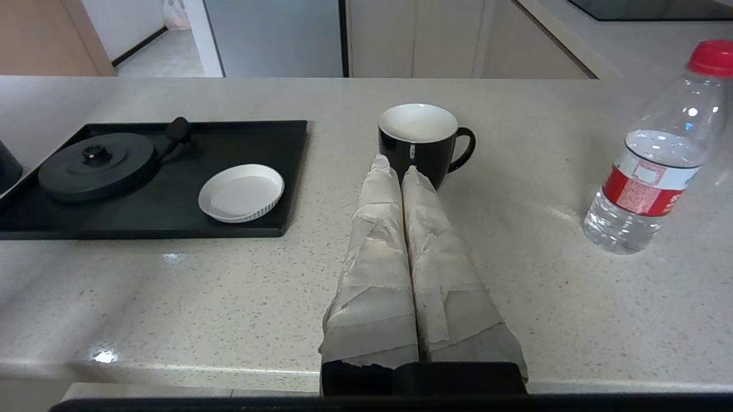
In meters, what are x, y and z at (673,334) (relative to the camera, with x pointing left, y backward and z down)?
(-0.281, -0.337, 0.118)

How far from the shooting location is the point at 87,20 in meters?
2.169

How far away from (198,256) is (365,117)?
0.342m

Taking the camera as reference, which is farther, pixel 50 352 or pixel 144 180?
pixel 144 180

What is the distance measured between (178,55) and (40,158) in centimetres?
248.7

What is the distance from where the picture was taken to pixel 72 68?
2.091 meters

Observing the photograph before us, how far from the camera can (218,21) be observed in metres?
1.513

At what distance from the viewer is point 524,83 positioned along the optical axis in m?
0.712

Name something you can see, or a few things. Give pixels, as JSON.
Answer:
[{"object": "cup", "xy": [421, 137]}]

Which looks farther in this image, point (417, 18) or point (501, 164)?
point (417, 18)

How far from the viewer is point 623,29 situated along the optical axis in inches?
35.97

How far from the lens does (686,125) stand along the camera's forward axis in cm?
31.1

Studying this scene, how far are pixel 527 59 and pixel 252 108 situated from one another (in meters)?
0.963

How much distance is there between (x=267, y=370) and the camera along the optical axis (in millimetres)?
311

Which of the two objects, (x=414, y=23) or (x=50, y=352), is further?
(x=414, y=23)

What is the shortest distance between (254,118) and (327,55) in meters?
1.137

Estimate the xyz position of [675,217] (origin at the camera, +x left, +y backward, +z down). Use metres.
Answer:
(-0.373, -0.445, 0.013)

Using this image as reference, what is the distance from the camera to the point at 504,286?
375 millimetres
